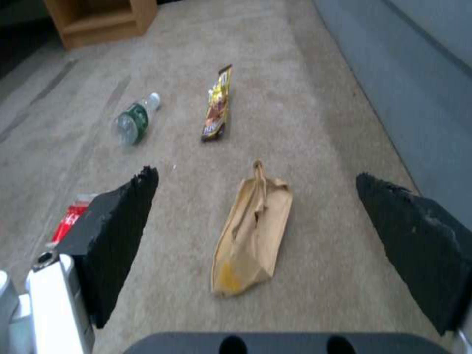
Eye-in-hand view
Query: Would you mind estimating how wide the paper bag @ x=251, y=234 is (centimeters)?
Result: The paper bag @ x=251, y=234 is roughly 9.8 centimeters across.
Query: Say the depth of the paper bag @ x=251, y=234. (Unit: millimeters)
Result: The distance between the lens and the paper bag @ x=251, y=234 is 384 millimeters.
